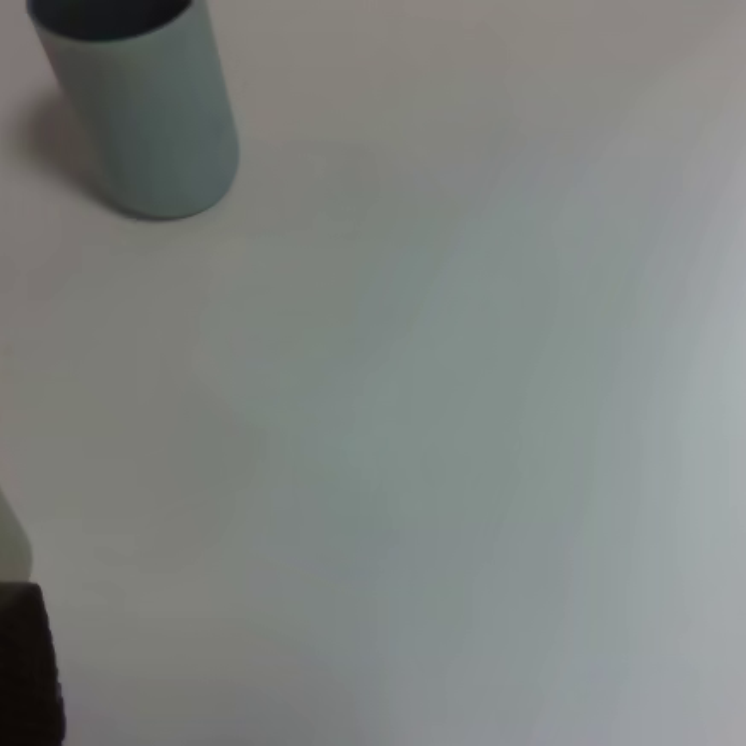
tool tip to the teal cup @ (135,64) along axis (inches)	12
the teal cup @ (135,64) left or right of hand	left
